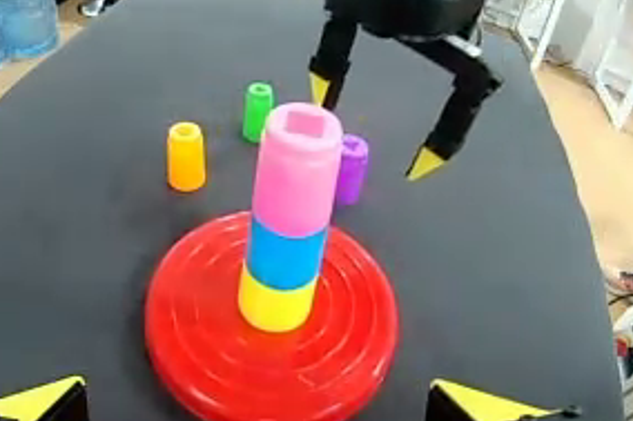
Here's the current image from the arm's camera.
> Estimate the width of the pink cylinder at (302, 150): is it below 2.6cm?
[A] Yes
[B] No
B
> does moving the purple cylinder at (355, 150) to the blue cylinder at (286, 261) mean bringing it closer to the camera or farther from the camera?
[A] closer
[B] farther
A
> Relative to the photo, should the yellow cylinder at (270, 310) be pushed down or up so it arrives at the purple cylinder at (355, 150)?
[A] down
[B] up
B
